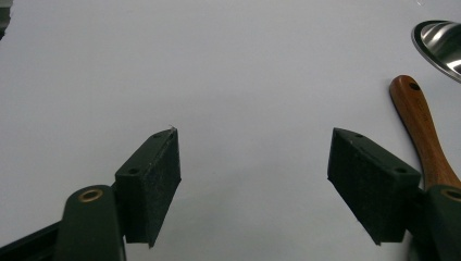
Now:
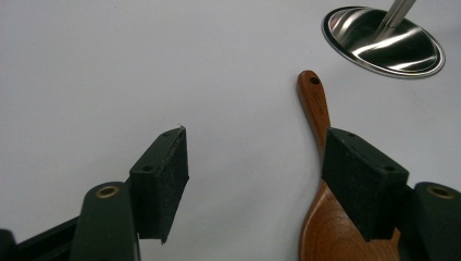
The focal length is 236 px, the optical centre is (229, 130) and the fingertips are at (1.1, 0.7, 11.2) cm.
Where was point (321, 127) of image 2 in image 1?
[427, 134]
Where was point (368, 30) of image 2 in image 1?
out of view
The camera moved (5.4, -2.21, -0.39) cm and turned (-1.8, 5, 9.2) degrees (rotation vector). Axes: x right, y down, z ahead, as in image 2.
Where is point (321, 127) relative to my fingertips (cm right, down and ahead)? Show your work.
In image 1: (427, 134)
Lens distortion: small
Without the rotation = (427, 134) rotated by (1.8, -5, -9.2) degrees = (392, 98)
Disparity in x = 392 − 321 = 71 px
Pixels from centre = 392 − 229 = 163 px
Depth = (focal length × move right − pixels from centre × move ahead) / disparity = (236 × 5.4 − 163 × (-0.39)) / 71 = (1274.4 − (-63.57)) / 71 = 1337.97 / 71 = 18.8 cm
Right of the camera = (x − centre x) × depth / focal length = (321 − 229) × 18.8 / 236 = 7.3 cm
Down from the camera = (y − centre y) × depth / focal length = (127 − 130) × 18.8 / 236 = -0.2 cm
From the fingertips = (right, down, depth) − fingertips = (7.3, -0.2, 18.8) − (1.1, 0.7, 11.2) = (6.2, -0.9, 7.6) cm
Is that point where the fingertips would close? no
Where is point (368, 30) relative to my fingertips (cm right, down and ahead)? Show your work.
In image 1: out of view, so can't triangulate
Depth ≈ 27.7 cm
Right of the camera ≈ 16.5 cm
Down from the camera ≈ -11.8 cm
From the fingertips = (right, down, depth) − fingertips = (16.5, -11.8, 27.7) − (1.1, 0.7, 11.2) = (15.4, -12.5, 16.5) cm
Is that point where the fingertips would close? no
